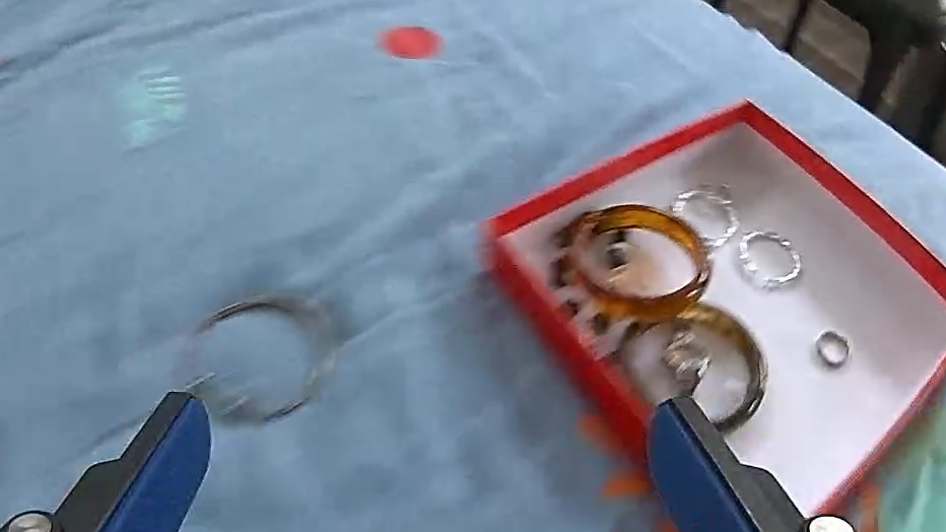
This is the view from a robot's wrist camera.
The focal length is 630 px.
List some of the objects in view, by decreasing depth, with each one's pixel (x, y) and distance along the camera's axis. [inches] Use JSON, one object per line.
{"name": "amber bracelet", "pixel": [576, 237], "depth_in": 12.7}
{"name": "silver ring", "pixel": [311, 317], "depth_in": 11.8}
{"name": "amber bracelet", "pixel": [717, 321], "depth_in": 11.5}
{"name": "silver ring", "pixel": [683, 355], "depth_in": 11.1}
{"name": "silver ring", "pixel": [832, 348], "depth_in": 11.1}

